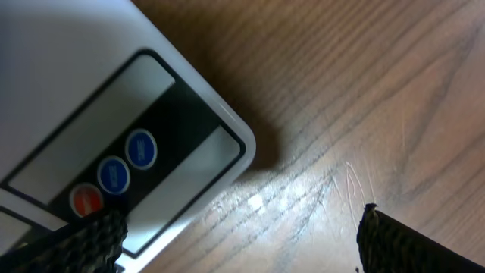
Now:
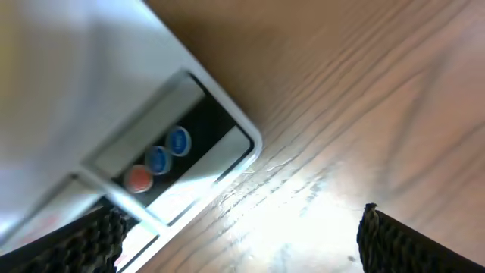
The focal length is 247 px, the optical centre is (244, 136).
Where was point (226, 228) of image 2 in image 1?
[210, 248]
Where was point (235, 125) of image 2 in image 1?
[220, 123]
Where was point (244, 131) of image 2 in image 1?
[231, 131]
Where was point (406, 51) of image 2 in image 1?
[432, 24]
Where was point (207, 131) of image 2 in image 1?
[181, 134]
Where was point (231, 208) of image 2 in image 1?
[217, 223]
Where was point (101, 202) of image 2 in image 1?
[36, 234]
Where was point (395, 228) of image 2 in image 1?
on the gripper
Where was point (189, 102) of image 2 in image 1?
[154, 95]
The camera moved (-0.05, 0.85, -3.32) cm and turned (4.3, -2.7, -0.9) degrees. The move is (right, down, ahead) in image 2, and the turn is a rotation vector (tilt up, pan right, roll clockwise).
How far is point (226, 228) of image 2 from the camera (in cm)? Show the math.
Same point in image 1: (210, 248)
Lens distortion: small
With the camera's turn undone = (210, 248) rotated by (-4.3, 2.7, 0.9) degrees = (219, 270)
Shift in y = 270 - 228 = 42 px
Pixels from centre = 270 - 136 = 134 px
Depth = (focal length × move down - pixels from centre × move ahead) / shift = (247 × 0.85 - 134 × (-3.32)) / 42 = (209.95 - (-444.88)) / 42 = 654.83 / 42 = 15.6 cm
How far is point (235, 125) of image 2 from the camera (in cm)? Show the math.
Same point in image 1: (220, 123)
Lens distortion: small
With the camera's turn undone = (220, 123) rotated by (-4.3, 2.7, 0.9) degrees = (232, 141)
Shift in y = 141 - 125 = 16 px
Pixels from centre = 141 - 136 = 5 px
Depth = (focal length × move down - pixels from centre × move ahead) / shift = (247 × 0.85 - 5 × (-3.32)) / 16 = (209.95 - (-16.6)) / 16 = 226.55 / 16 = 14.2 cm
